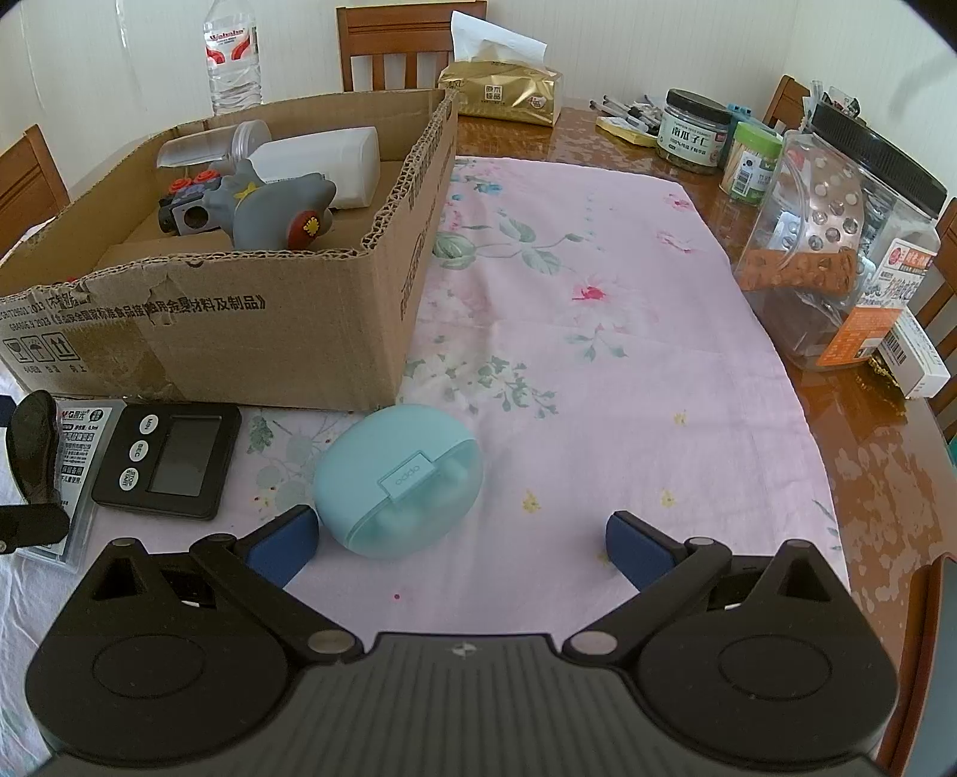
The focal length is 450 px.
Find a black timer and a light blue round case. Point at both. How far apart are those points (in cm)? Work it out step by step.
Black timer: pixel (167, 457), depth ≈ 15.4 cm
Light blue round case: pixel (400, 479), depth ≈ 13.2 cm
Gap in the image plane ≈ 10.3 cm
Depth gap = 15.4 - 13.2 = 2.2 cm
Total distance = sqrt(gap in the image plane^2 + depth gap^2) = sqrt(10.3^2 + 2.2^2) = 10.5 cm
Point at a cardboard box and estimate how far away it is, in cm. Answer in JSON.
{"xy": [111, 306], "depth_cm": 12.4}
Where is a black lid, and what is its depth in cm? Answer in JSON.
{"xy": [686, 101], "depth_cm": 31.7}
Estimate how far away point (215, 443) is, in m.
0.160
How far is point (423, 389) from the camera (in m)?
0.186
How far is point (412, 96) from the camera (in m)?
0.269
